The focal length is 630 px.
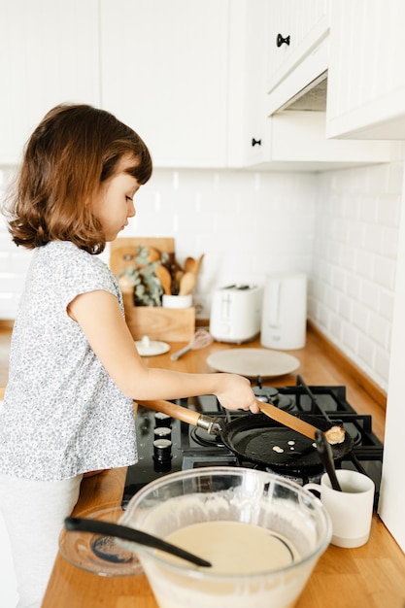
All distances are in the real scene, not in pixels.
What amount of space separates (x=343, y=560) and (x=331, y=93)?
684mm

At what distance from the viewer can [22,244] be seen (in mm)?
1175

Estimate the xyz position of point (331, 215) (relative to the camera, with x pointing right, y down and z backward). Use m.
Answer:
(0.44, -0.30, -2.17)

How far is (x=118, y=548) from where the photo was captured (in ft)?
3.03

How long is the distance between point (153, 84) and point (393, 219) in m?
0.87

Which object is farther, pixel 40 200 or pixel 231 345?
pixel 231 345

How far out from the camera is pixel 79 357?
3.43ft

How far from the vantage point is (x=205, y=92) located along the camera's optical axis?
1.98m

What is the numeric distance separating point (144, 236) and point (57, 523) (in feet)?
4.91

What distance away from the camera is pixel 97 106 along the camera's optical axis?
1.96 m

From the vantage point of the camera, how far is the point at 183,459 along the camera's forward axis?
117 cm

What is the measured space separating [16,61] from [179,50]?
1.64ft

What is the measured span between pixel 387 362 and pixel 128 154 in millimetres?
885

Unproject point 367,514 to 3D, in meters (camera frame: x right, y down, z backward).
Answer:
(0.24, 0.31, -0.93)

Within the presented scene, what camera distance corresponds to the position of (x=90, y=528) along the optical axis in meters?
0.62

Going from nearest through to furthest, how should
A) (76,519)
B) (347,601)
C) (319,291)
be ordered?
1. (76,519)
2. (347,601)
3. (319,291)

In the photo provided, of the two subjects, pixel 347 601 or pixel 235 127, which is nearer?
pixel 347 601

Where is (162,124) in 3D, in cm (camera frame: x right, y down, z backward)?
(-12, -56, -197)

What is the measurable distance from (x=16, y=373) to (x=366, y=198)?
3.72ft

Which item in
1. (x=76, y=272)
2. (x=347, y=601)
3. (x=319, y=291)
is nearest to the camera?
(x=347, y=601)

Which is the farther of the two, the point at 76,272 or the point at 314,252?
the point at 314,252

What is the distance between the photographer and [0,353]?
207 centimetres

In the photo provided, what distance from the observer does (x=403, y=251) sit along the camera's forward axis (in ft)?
3.11
